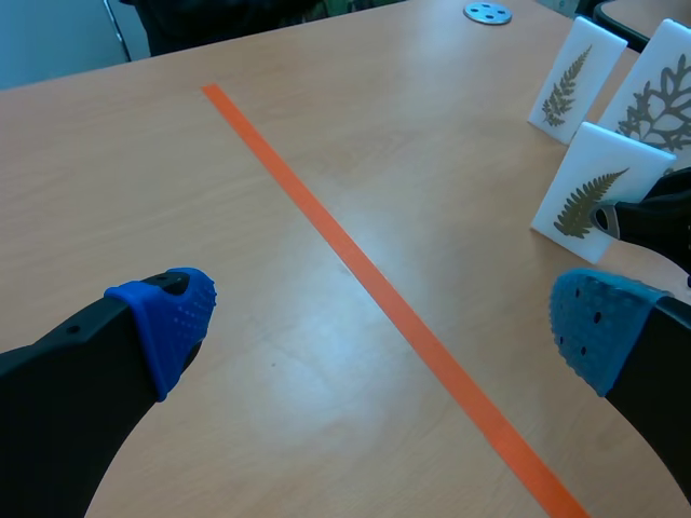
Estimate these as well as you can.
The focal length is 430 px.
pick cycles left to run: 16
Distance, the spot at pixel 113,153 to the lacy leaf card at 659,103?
Straight line: 48 cm.

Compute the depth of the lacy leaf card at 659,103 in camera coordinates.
34 cm or so.

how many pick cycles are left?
16 pick cycles

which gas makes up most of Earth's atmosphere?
Nitrogen

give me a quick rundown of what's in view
A gripper with blue-covered fingertips is over a light wood table with an orange stripe across it, some white leaf-print cards on the right and a small blue disc with holes near the far edge.

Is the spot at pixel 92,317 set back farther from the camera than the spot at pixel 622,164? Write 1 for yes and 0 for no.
0

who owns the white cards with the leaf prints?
Can't tell who owns them from a photo.

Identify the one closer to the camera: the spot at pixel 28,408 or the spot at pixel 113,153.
The spot at pixel 28,408, I think.

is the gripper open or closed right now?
It's open, with the blue-tipped fingers spread apart.

